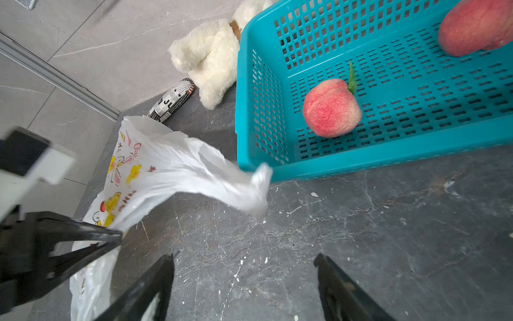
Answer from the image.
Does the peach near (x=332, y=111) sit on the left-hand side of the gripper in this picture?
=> No
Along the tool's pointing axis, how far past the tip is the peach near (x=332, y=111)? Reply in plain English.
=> The forward distance from the fingertips along the gripper's axis to the peach near (x=332, y=111) is 14.7 cm.
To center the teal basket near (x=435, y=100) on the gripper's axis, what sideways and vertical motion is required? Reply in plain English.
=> The gripper is lined up with the teal basket once it moves 22.0 cm right and 5.2 cm up.
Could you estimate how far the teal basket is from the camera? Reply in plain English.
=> The camera is separated from the teal basket by 21.1 cm.
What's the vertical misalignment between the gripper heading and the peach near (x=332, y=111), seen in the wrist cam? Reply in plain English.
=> Measured in the wrist cam image, the peach near (x=332, y=111)'s vertical distance from the end effector's aim line is 4.2 cm up.
